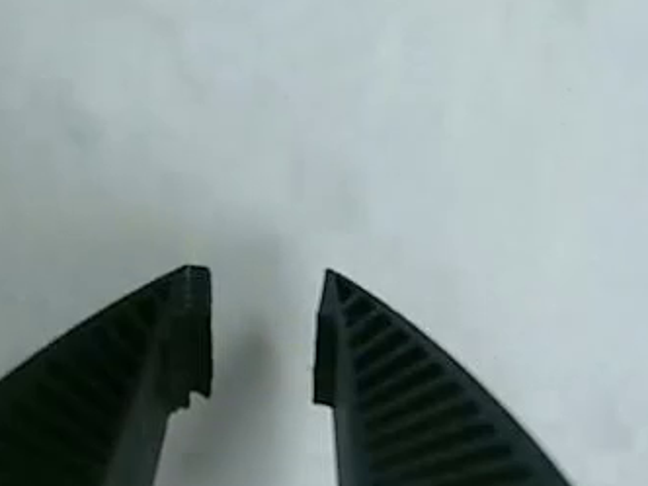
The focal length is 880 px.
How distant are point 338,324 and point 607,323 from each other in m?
0.048

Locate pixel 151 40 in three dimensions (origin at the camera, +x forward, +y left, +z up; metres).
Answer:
(0.139, 0.028, 0.033)

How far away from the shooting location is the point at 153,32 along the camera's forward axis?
0.139 m

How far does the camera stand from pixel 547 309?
5.62 inches

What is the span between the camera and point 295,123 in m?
0.141

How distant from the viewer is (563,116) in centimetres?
14.3

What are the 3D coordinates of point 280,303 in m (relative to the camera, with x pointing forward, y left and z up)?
(0.141, 0.007, -0.010)

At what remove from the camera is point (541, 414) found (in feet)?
0.467

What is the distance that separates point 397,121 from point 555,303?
38 millimetres

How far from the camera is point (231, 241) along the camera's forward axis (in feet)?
0.460

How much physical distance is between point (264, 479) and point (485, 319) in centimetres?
4.3

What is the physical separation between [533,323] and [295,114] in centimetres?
5.0

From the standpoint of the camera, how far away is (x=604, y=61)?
0.143m

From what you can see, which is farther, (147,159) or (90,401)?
(147,159)

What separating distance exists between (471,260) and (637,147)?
0.032 m

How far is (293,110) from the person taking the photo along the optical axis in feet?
0.461

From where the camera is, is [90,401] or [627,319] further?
[627,319]

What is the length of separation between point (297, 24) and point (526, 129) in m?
0.040

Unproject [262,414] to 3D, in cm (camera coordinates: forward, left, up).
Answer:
(14.0, 1.0, -2.7)

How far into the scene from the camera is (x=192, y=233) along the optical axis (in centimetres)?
14.0

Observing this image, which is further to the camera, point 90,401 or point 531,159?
point 531,159
